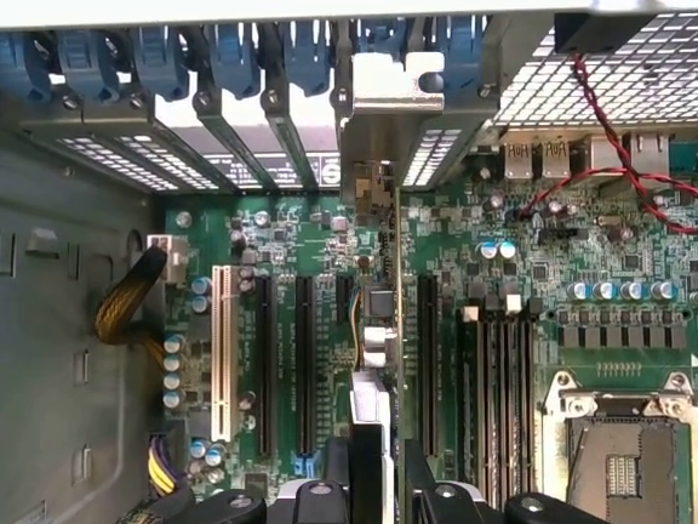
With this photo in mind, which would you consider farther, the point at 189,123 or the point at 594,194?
the point at 594,194

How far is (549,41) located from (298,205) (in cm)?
14.3

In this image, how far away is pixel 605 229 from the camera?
0.803 ft

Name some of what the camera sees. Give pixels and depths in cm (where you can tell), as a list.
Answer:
- CPU socket (621, 461): 23.6 cm
- gpu (395, 279)

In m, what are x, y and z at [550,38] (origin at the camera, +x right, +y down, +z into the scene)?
(0.057, -0.064, 0.138)

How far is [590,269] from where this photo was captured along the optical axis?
24.4 centimetres

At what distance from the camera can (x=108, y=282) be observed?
8.15 inches

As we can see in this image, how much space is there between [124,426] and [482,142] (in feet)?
0.695

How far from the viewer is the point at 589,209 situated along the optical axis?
0.245 meters

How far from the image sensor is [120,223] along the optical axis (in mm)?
218

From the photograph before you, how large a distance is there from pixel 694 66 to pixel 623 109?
3.6 cm

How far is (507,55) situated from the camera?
14.5 cm

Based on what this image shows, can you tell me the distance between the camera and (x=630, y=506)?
23.4 centimetres

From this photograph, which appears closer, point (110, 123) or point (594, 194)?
point (110, 123)

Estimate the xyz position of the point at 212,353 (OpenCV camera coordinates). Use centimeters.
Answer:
(-6.7, 4.5, 23.1)

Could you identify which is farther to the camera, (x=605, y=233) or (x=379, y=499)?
(x=605, y=233)

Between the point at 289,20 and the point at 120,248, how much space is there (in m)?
0.158

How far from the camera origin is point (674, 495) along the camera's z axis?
23.4cm
